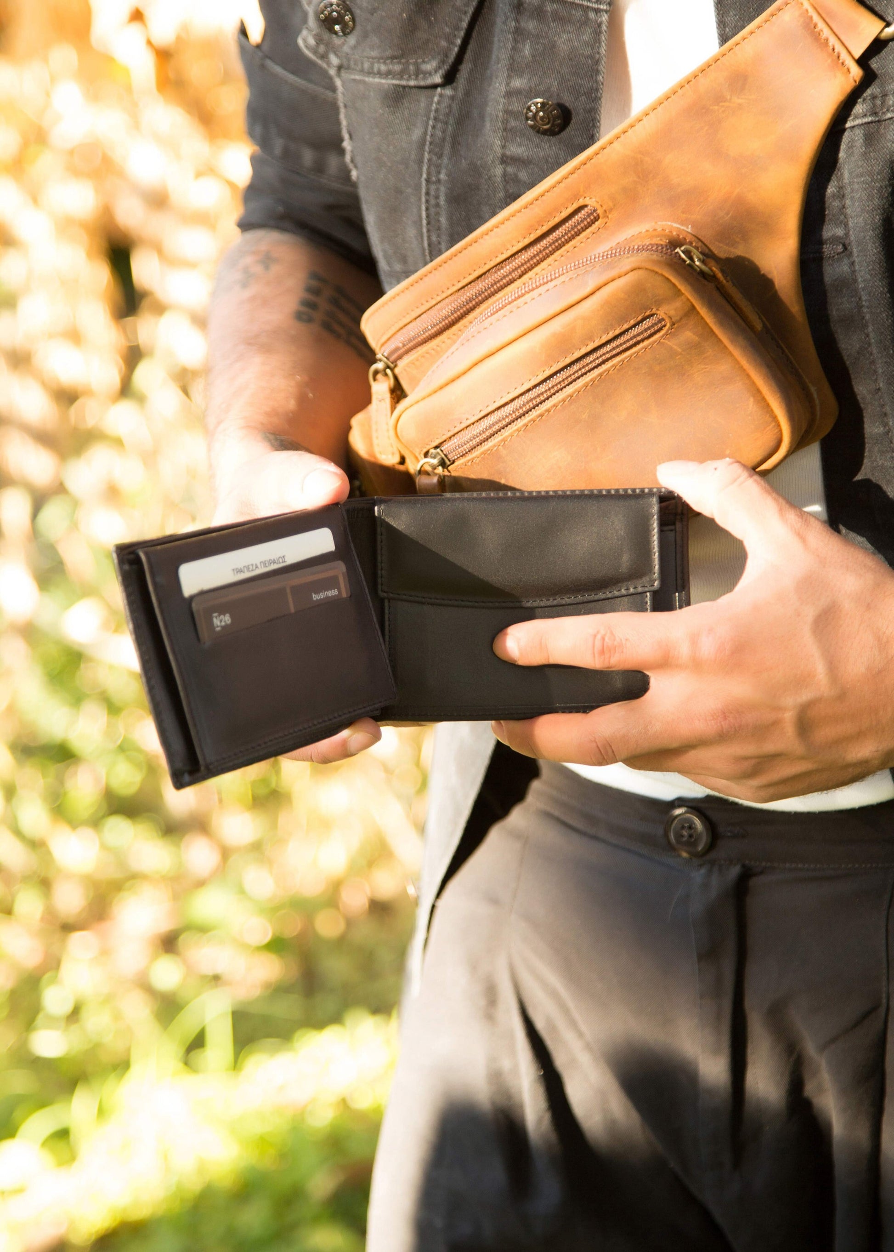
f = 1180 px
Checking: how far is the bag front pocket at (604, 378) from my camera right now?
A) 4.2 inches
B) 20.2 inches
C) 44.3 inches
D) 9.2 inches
B
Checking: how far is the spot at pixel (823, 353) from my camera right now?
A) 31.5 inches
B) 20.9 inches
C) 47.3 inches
B
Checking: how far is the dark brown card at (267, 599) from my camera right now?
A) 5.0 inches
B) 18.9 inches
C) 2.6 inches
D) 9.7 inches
B
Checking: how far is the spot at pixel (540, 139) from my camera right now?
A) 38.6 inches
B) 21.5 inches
B
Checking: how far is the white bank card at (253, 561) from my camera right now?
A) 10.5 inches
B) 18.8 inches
B
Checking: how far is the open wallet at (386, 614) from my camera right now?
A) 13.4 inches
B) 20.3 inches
B
